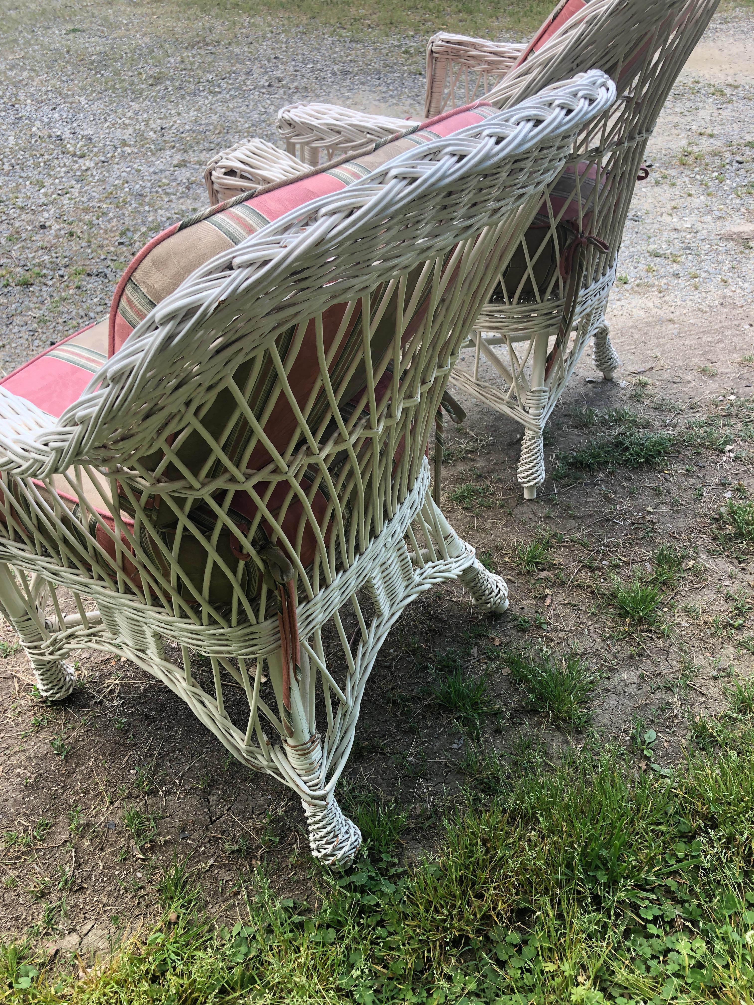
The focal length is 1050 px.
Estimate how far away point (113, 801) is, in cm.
151.1
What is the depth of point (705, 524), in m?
1.921
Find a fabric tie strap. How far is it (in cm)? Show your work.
Pixel: (285, 620)
Edge pixels: (276, 546), (293, 733)
Span in pixels = √((293 − 276)² + (733 − 546)²) = 188 px
Actual span ≈ 20.9 cm
Depth = focal length × actual span ÷ span in pixels = 1050 × 20.9 ÷ 188 = 116.7 cm
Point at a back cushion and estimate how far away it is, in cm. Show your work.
Pixel: (305, 364)
Edge pixels: (154, 518), (480, 102)
Span in pixels = √((480 − 154)² + (518 − 102)²) = 529 px
Actual span ≈ 52.0 cm
Depth = focal length × actual span ÷ span in pixels = 1050 × 52.0 ÷ 529 = 103.2 cm
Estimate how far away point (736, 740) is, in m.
1.516
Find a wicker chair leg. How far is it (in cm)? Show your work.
Pixel: (308, 771)
Edge pixels: (273, 654), (342, 863)
Span in pixels = √((342 − 273)² + (863 − 654)²) = 220 px
Actual span ≈ 28.0 cm
Depth = focal length × actual span ÷ span in pixels = 1050 × 28.0 ÷ 220 = 133.6 cm
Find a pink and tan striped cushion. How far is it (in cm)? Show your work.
Pixel: (250, 219)
Edge pixels: (112, 306), (483, 102)
Span in pixels = √((483 − 112)² + (306 − 102)²) = 423 px
Actual span ≈ 40.8 cm
Depth = focal length × actual span ÷ span in pixels = 1050 × 40.8 ÷ 423 = 101.3 cm
